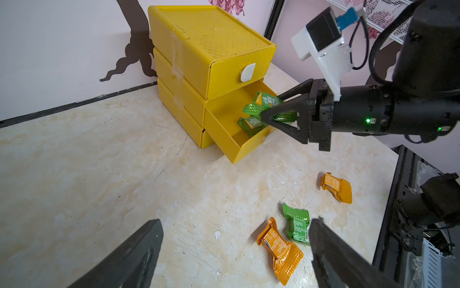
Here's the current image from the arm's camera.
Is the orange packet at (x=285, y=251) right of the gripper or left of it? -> Should be right.
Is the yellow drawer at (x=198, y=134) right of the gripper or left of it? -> It's left for the yellow drawer at (x=198, y=134).
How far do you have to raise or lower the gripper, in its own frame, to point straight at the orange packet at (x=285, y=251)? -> Move the gripper 9.0 inches down.
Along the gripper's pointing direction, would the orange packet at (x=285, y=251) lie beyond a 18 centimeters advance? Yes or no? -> no
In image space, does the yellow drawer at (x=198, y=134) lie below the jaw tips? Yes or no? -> No.
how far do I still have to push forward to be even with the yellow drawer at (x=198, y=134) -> 10.7 inches more.
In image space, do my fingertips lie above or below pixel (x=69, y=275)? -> In the image, the fingertips are above pixel (x=69, y=275).
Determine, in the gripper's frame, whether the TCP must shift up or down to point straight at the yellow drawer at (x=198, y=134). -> You'd move down.
